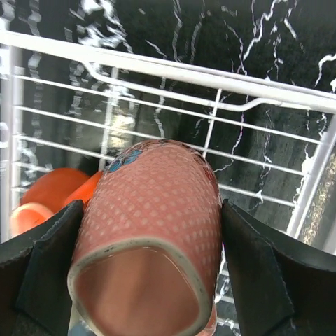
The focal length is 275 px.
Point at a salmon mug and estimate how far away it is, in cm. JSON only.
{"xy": [156, 211], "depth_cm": 10.4}
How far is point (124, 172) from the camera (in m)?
0.131
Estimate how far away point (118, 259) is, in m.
0.099
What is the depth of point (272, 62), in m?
0.232
